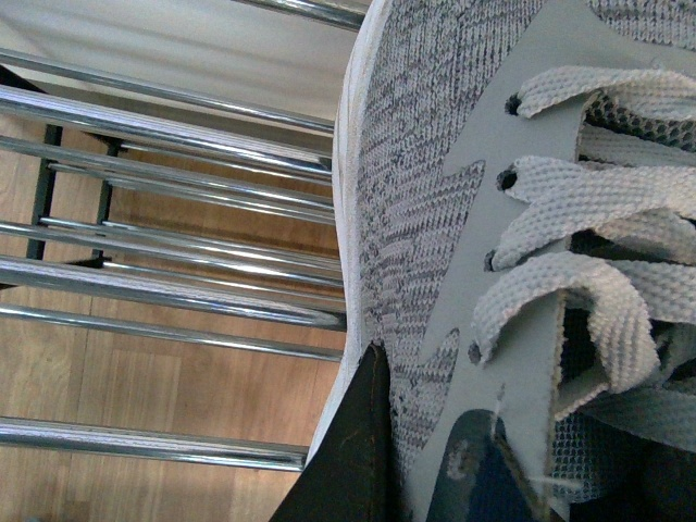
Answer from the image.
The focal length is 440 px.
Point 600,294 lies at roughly 6 cm from the camera.
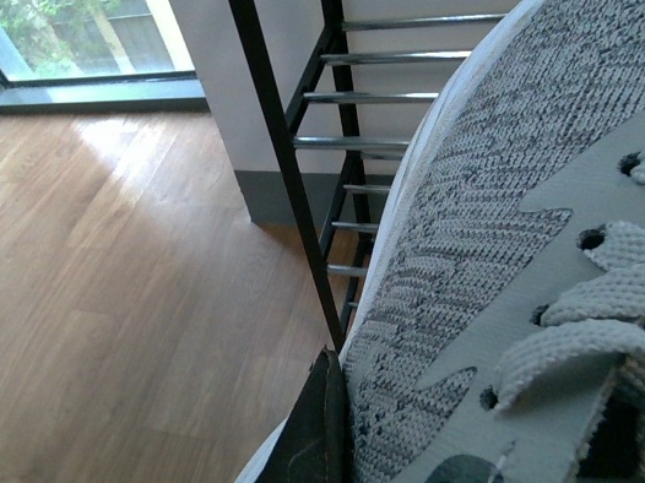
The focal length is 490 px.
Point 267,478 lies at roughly 6 cm from the camera.
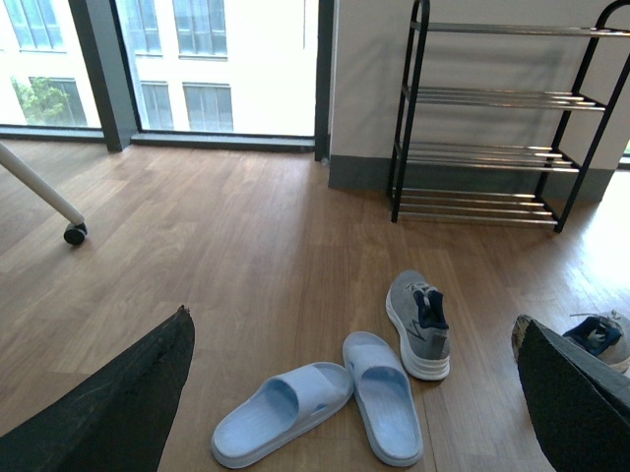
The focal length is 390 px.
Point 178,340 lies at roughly 9 cm from the camera.
